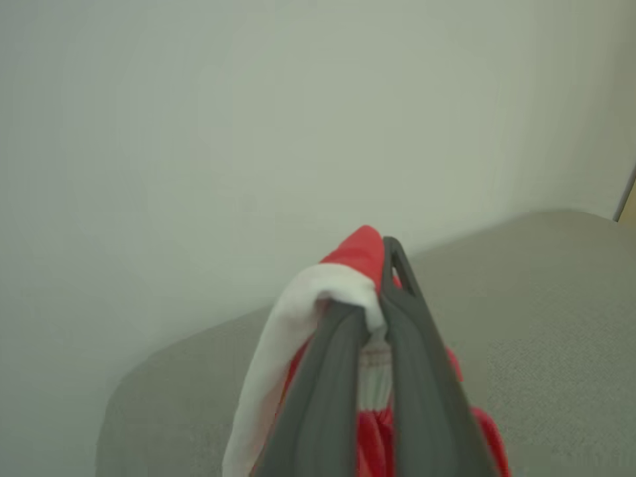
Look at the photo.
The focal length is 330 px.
What's the z-distance of the surface at column 444, row 32 from the camera, in centimetres? Approximately 39.6 cm.
what depth is the surface at column 299, row 28 at
Report lengths in centimetres. Approximately 33.6 cm.
Depth estimate for the surface at column 118, row 133, please. Report lengths in centimetres. Approximately 31.8 cm.
Looking at this photo, what's the depth of the surface at column 188, row 304, in centimetres? Approximately 42.2 cm.
